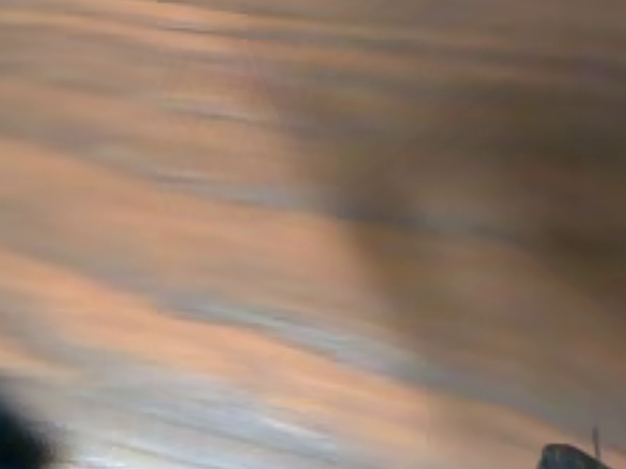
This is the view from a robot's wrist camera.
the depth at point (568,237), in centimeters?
18.3 centimeters

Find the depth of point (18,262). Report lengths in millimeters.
203 millimeters

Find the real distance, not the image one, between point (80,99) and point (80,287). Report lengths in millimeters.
44 millimeters

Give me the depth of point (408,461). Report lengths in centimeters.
18.3 centimeters

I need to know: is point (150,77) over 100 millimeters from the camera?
Yes

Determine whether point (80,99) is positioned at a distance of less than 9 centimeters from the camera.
No

